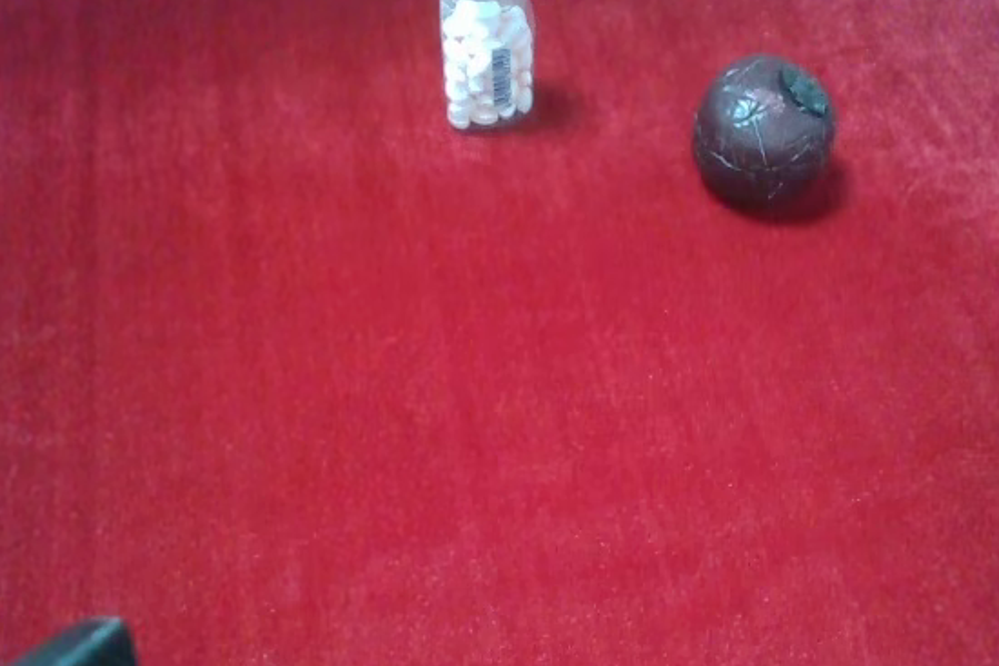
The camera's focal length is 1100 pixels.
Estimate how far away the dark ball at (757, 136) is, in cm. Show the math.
Actual size ≈ 6.0 cm
Opposite edges: (708, 186), (814, 80)
Size in pixels = sqrt((814 - 708)^2 + (186 - 80)^2) = 150 px
Depth = focal length * actual size / size in pixels = 1100 * 6.0 / 150 = 44.0 cm
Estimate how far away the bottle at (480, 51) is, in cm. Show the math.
Actual size ≈ 3.8 cm
Opposite edges: (444, 54), (533, 49)
Size in pixels = sqrt((533 - 444)^2 + (54 - 49)^2) = 89 px
Depth = focal length * actual size / size in pixels = 1100 * 3.8 / 89 = 47.0 cm
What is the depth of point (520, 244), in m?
0.467
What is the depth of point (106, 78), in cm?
50.6
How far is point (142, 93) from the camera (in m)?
0.502
